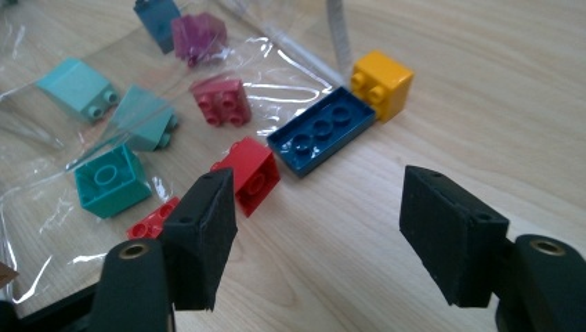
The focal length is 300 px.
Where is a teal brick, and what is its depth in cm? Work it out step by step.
Pixel: (76, 86)
Opposite edges: (62, 107), (95, 71)
Size in pixels = sqrt((95 - 62)^2 + (107 - 71)^2) = 49 px
Physical size: about 3.4 cm
Distance = focal length * physical size / size in pixels = 300 * 3.4 / 49 = 20.8 cm
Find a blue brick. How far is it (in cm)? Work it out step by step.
Pixel: (315, 134)
Opposite edges: (307, 110), (337, 150)
Size in pixels = sqrt((337 - 307)^2 + (150 - 110)^2) = 50 px
Physical size: about 3.2 cm
Distance = focal length * physical size / size in pixels = 300 * 3.2 / 50 = 19.2 cm
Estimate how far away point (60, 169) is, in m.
0.21
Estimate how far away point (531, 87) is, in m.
0.20
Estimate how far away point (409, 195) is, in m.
0.10
